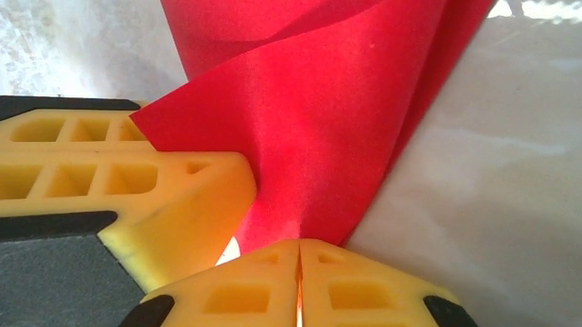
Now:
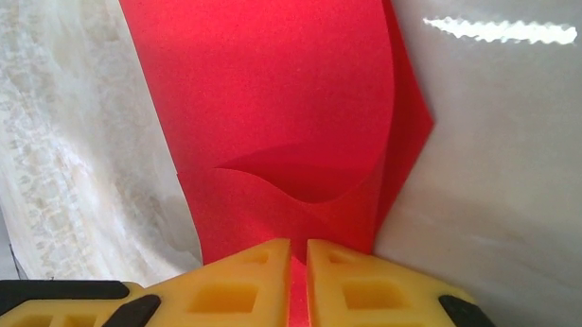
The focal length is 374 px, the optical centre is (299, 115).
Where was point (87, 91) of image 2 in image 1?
[86, 8]
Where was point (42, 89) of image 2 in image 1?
[41, 22]
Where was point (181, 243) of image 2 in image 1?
hidden
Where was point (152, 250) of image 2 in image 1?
hidden
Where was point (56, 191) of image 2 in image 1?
hidden
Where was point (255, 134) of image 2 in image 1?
[273, 2]
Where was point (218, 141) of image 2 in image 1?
[228, 24]
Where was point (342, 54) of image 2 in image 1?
out of view
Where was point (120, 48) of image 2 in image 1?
out of view
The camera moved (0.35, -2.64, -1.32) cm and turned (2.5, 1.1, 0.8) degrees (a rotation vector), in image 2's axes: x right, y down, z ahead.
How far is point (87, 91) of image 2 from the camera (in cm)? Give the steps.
In image 1: (86, 8)
Lens distortion: small
Corrected for the turn = (86, 8) rotated by (-2.5, -1.1, -0.8) degrees = (78, 27)
Disparity in y = 27 − 91 = -64 px
Pixels from centre = 27 − 115 = -88 px
Depth = (focal length × move down − pixels from centre × move ahead) / disparity = (374 × (-2.64) − (-88) × (-1.32)) / (-64) = (-987.36 − 116.16) / (-64) = -1103.52 / (-64) = 17.2 cm
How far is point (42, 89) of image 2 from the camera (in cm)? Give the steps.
In image 1: (41, 22)
Lens distortion: small
Corrected for the turn = (41, 22) rotated by (-2.5, -1.1, -0.8) degrees = (32, 42)
Disparity in y = 42 − 89 = -47 px
Pixels from centre = 42 − 115 = -73 px
Depth = (focal length × move down − pixels from centre × move ahead) / disparity = (374 × (-2.64) − (-73) × (-1.32)) / (-47) = (-987.36 − 96.36) / (-47) = -1083.72 / (-47) = 23.1 cm
